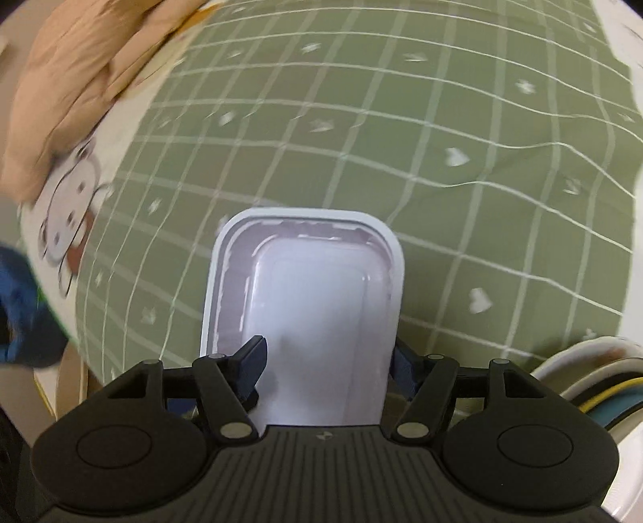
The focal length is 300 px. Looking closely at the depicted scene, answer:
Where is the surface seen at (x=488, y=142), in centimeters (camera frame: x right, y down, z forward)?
(11.5, -9.2, 17.4)

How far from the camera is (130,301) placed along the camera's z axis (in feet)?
0.80

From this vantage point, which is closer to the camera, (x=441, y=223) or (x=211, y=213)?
(x=441, y=223)

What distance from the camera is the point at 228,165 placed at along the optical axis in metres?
0.23

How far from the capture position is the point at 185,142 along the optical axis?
255mm

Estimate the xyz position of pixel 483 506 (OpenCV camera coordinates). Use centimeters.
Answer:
(2.7, 4.0, 3.4)

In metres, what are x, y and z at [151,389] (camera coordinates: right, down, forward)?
(-0.046, 0.031, 0.066)

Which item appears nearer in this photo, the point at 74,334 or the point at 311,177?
the point at 311,177

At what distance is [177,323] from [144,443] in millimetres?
197

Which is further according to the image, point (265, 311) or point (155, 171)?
point (155, 171)

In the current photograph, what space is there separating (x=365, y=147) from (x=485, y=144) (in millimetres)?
87

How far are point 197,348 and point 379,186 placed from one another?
18.1 centimetres

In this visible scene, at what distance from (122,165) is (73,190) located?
0.14 metres

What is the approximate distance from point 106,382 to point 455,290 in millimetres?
355

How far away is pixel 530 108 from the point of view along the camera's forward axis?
16.6 cm

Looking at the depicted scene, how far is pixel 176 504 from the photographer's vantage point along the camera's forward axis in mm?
35

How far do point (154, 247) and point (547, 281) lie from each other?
31.4 cm

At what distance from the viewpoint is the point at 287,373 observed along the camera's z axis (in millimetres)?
162

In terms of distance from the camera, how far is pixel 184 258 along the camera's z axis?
0.760 ft

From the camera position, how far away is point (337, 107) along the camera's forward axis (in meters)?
0.21

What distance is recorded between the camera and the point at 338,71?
0.706ft
